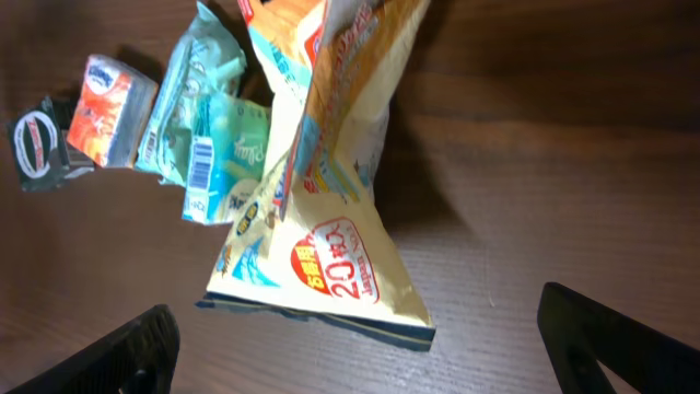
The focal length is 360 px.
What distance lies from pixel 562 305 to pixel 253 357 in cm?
22.7

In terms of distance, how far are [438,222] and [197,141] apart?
0.15 meters

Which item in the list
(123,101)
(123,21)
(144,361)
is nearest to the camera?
(144,361)

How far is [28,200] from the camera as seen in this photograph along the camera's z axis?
13.34 inches

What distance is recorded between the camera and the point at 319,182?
147 millimetres

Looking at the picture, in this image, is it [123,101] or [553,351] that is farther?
[123,101]

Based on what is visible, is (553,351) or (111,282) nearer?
(553,351)

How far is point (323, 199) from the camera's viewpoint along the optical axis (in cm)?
14.5

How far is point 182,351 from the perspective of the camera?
278 mm

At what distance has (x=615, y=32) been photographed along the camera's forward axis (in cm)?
17.2

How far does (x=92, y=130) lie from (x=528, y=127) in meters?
0.30

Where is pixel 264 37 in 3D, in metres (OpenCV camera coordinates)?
(-0.044, -0.084, 0.187)

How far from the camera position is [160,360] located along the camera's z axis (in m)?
0.09

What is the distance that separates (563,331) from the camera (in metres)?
0.08

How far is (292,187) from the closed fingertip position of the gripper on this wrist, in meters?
0.06

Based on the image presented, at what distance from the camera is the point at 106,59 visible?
265 millimetres

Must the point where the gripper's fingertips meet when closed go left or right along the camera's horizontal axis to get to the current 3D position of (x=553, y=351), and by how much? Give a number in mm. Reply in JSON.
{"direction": "right", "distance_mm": 52}

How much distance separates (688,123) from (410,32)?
136 millimetres

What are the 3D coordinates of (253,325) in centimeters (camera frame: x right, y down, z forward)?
(-6.7, 9.3, 25.3)

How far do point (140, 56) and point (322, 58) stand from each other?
22.1cm

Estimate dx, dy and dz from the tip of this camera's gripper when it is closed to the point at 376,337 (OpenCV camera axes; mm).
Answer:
(14, 30, 67)

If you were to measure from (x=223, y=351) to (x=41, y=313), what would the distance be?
0.22m

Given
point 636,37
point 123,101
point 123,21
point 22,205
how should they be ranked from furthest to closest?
point 22,205
point 123,21
point 123,101
point 636,37

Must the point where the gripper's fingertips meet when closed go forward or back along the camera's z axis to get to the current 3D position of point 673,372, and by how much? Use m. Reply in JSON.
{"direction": "back", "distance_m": 0.036}

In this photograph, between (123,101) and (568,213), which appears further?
(123,101)

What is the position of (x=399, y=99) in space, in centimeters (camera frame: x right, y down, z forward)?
(3.1, -5.7, 21.0)

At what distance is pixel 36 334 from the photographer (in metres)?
0.34
